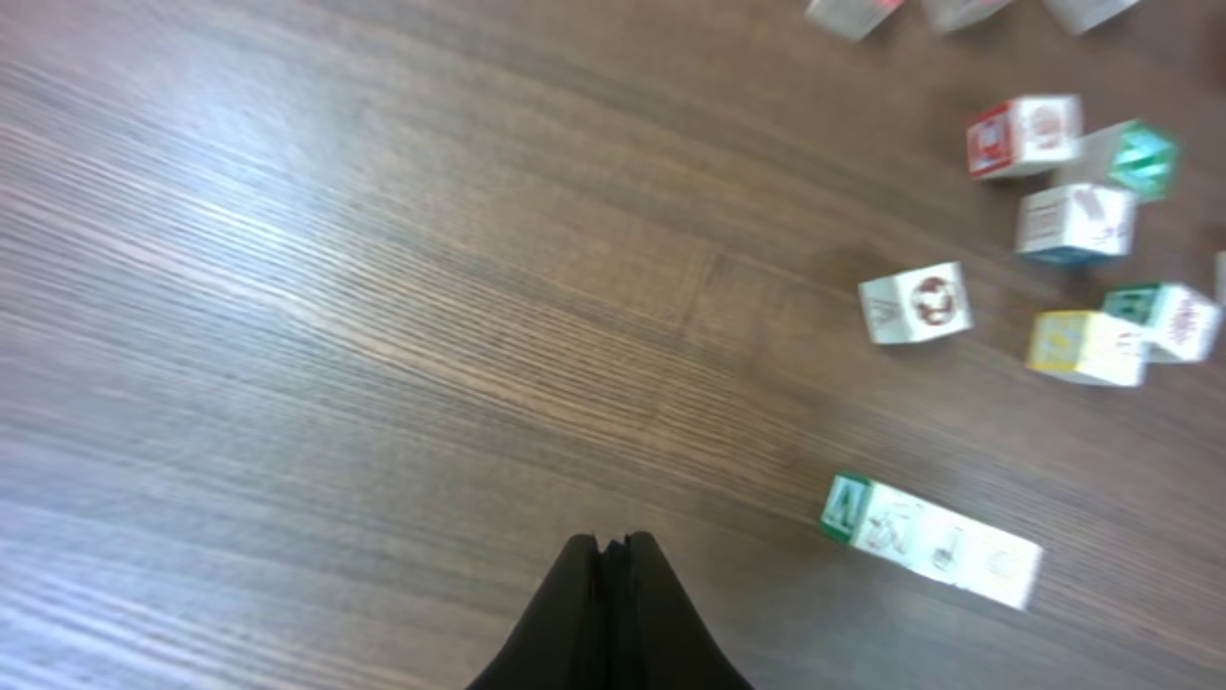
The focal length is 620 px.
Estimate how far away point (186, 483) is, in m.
0.244
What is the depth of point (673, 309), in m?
0.275
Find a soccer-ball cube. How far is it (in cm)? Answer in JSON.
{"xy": [1079, 217], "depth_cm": 27.8}
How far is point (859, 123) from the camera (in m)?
0.289
